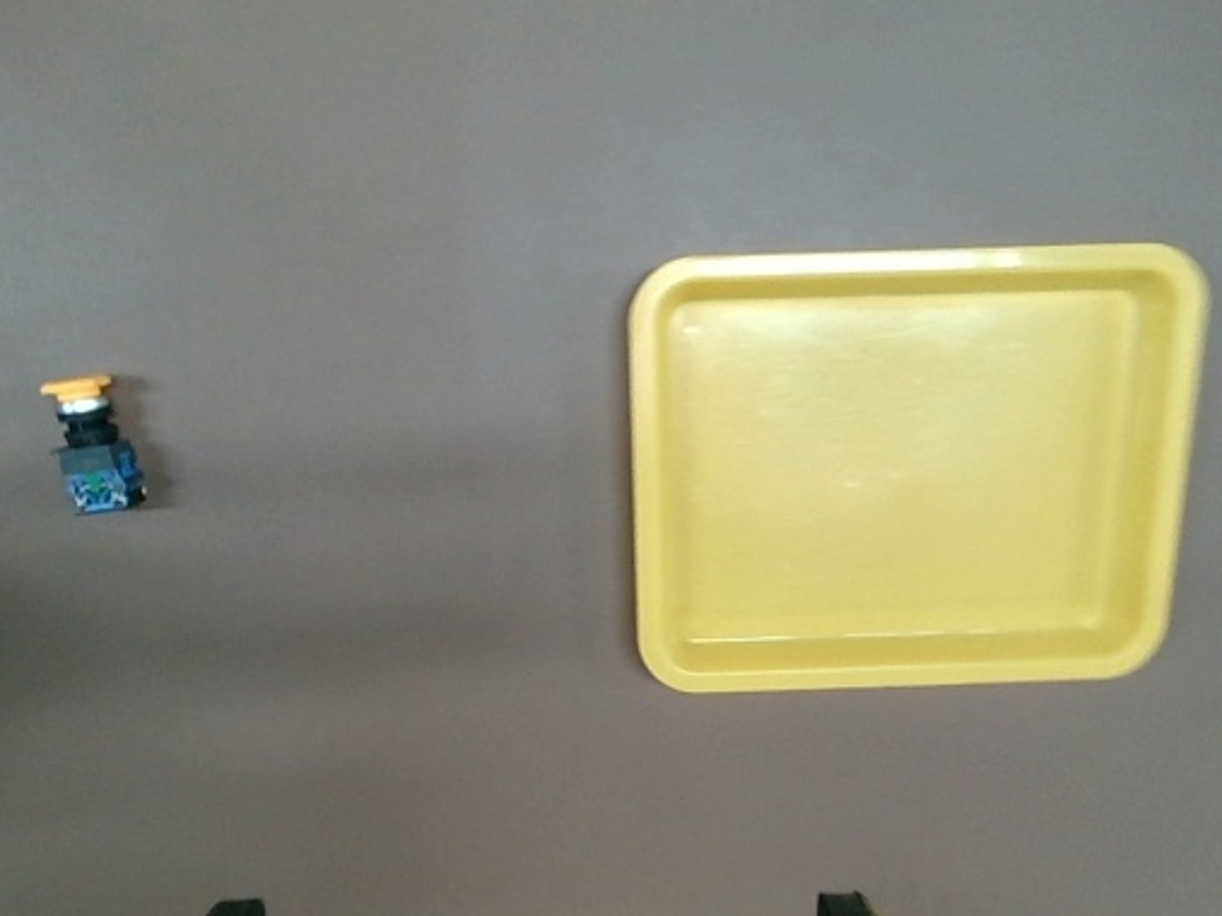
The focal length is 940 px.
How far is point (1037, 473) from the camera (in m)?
0.581
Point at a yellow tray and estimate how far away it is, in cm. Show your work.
Position in the image: (914, 461)
Edge pixels: (633, 477), (1190, 460)
Span in pixels = √((1190 − 633)² + (477 − 460)²) = 557 px
Physical span ≈ 33.7 cm
Distance from the camera = focal length × physical span ÷ span in pixels = 940 × 33.7 ÷ 557 = 56.9 cm
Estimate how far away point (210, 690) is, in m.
0.619
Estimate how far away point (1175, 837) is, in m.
0.649
